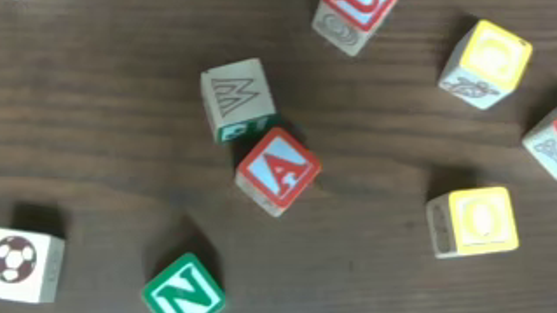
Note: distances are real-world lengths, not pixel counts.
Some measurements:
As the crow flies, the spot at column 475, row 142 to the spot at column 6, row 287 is 248 millimeters.
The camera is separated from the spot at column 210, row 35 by 314 millimeters.
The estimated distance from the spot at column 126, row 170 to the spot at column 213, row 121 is 56 millimeters.
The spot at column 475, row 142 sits 317 millimeters from the camera.
